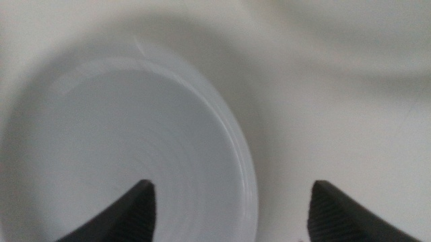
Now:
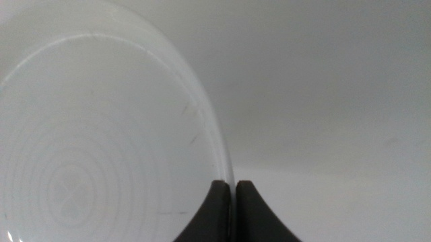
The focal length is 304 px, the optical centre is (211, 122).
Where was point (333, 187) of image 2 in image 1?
out of view
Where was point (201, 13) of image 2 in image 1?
out of view
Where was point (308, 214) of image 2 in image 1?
out of view
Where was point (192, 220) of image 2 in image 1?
on the gripper
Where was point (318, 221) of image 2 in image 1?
out of view
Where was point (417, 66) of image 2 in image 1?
out of view
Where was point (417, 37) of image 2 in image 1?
out of view
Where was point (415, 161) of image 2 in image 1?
out of view
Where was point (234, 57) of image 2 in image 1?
out of view
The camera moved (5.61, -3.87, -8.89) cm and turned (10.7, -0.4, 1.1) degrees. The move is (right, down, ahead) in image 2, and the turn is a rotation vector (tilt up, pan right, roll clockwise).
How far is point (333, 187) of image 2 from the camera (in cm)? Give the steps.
Same point in image 1: out of view, so can't triangulate
Depth ≈ 24.0 cm
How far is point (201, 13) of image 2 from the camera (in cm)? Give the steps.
Same point in image 1: out of view, so can't triangulate
Depth ≈ 30.8 cm
